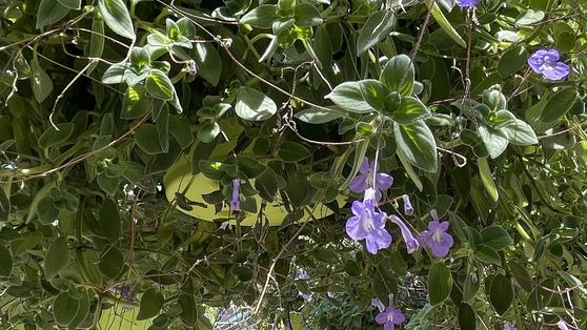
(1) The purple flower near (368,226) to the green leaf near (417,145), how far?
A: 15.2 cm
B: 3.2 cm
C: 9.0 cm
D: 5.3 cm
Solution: D
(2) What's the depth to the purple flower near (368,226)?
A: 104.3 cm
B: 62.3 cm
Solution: B
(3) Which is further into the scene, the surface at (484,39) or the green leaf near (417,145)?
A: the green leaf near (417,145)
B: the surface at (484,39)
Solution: B
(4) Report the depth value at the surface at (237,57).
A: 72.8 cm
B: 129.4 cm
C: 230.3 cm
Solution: A
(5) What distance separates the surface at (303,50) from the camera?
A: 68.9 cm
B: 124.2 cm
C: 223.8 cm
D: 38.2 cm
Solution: A
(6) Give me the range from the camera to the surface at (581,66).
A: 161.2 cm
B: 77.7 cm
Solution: B
